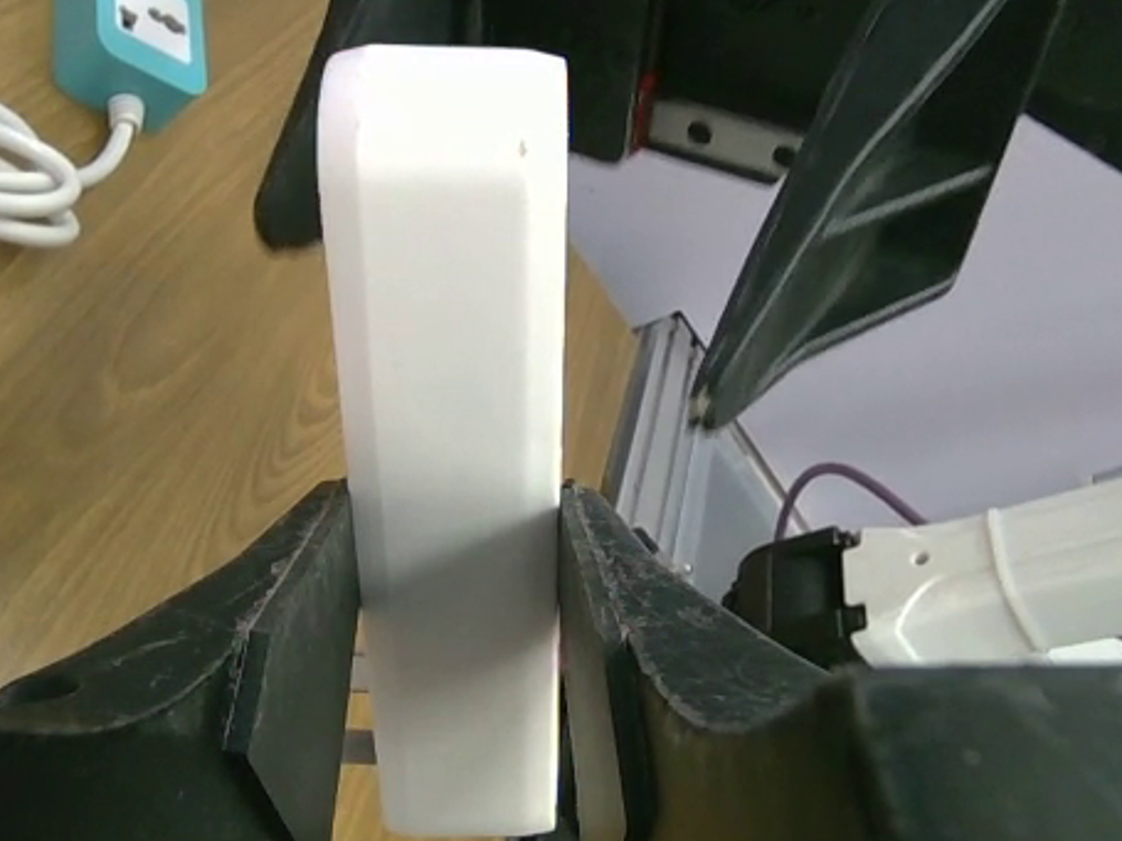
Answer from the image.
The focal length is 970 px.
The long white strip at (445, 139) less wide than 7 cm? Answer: Yep
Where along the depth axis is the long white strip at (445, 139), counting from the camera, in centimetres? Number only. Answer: 11.2
